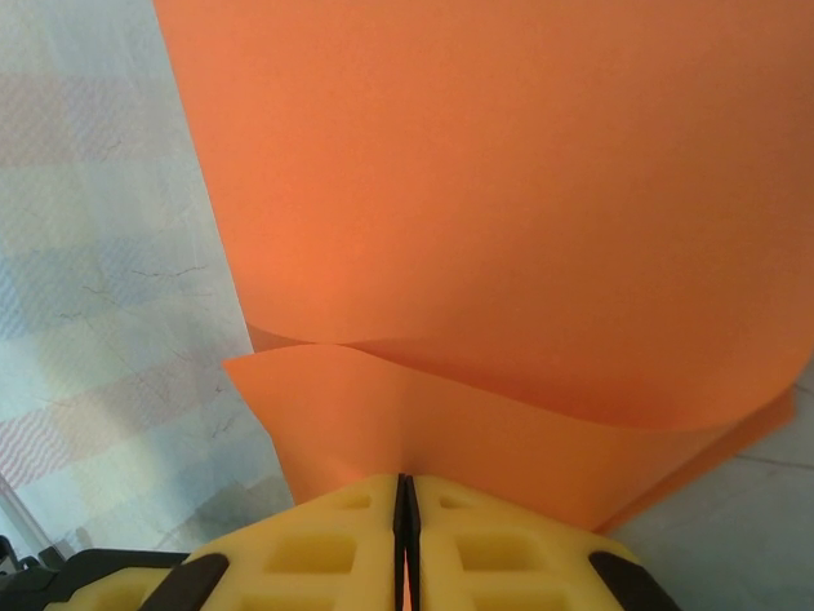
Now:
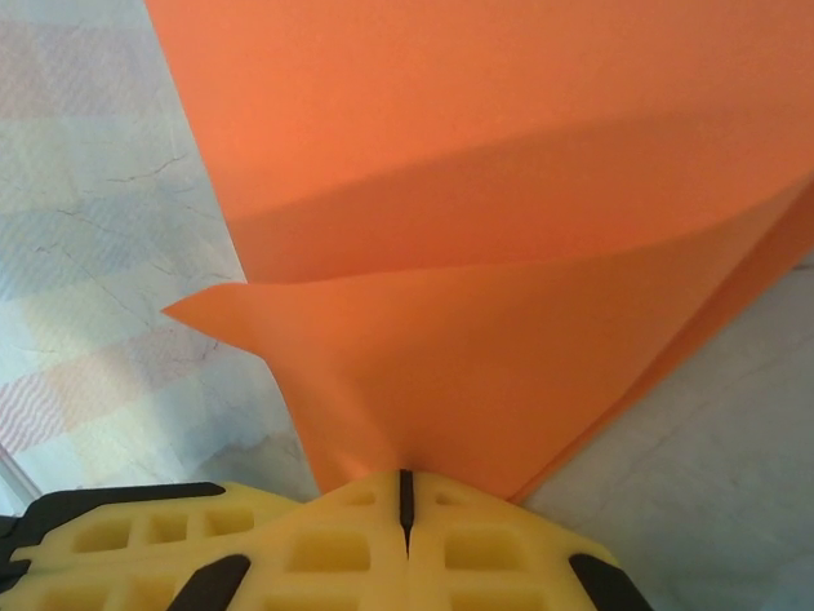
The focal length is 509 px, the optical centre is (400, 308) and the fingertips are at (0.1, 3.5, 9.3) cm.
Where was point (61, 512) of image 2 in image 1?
[90, 570]
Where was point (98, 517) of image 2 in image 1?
[121, 579]
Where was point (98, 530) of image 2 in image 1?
[121, 593]
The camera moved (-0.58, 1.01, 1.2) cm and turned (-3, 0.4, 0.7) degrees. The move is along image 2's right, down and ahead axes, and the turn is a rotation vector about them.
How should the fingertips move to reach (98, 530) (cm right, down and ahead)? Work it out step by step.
Match in image 1: (121, 593)
Lens distortion: too large to triangulate
Depth ≈ 10.3 cm
Right of the camera = (x - centre x) * depth / focal length = (98 - 400) * 10.3 / 509 = -6.1 cm
Down from the camera = (y - centre y) * depth / focal length = (530 - 308) * 10.3 / 509 = 4.5 cm
Offset = (right, down, depth) - fingertips = (-6.1, 4.5, 10.3) - (0.1, 3.5, 9.3) = (-6.2, 1.0, 1.0) cm
If I closed now, would that point be between the fingertips? no
